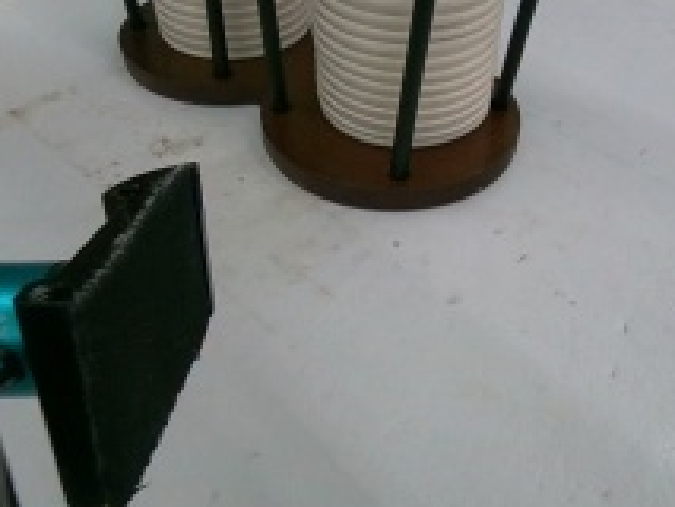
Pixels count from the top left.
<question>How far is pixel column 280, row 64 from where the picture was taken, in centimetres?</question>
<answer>27.1 centimetres</answer>
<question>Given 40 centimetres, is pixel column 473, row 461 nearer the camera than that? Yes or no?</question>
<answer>Yes</answer>
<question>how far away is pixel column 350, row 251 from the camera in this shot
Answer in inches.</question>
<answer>9.6 inches</answer>
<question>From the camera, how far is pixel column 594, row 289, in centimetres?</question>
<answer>22.8 centimetres</answer>
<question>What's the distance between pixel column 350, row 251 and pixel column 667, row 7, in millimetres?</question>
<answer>267 millimetres</answer>
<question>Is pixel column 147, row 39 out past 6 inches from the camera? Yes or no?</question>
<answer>Yes</answer>
